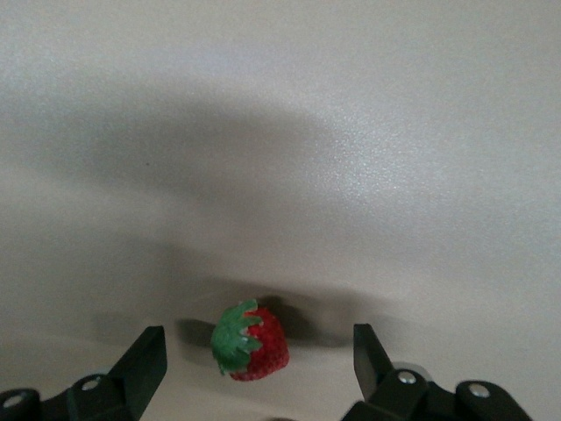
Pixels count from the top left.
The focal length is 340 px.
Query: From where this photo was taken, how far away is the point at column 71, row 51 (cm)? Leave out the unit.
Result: 13.3
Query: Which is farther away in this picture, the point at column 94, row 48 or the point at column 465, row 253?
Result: point at column 465, row 253
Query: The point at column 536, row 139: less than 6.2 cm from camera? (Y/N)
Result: N.
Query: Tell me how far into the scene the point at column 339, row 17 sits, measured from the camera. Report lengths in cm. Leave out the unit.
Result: 13.4
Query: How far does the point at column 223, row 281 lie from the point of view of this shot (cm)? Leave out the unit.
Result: 15.3
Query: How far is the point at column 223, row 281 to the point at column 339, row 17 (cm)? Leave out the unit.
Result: 12.1
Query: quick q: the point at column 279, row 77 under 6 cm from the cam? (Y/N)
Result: N.
